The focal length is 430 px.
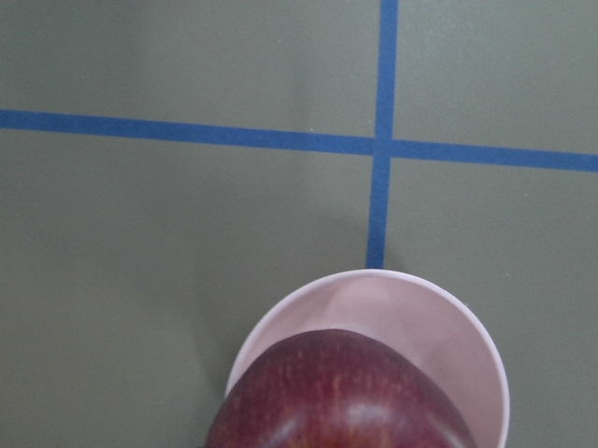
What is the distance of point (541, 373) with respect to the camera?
24.9cm

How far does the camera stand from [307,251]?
0.241m

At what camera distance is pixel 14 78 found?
0.762ft

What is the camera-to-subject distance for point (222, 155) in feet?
0.779

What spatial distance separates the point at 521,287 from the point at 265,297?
0.479ft

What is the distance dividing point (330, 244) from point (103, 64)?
0.516 feet

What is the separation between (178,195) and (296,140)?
71mm

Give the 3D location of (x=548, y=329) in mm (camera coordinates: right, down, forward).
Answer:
(143, 60, 249)

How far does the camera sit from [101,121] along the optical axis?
23.4cm

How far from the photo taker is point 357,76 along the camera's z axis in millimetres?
242

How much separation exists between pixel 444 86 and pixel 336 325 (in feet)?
0.479

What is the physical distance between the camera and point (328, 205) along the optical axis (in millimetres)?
241

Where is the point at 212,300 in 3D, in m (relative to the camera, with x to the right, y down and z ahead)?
(-0.047, 0.041, 0.238)

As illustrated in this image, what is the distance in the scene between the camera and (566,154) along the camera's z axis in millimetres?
249

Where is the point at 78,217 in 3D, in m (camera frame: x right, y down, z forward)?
(-0.119, -0.004, 0.233)

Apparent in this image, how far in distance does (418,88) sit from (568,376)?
187 mm

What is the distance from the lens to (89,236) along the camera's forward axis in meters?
0.233
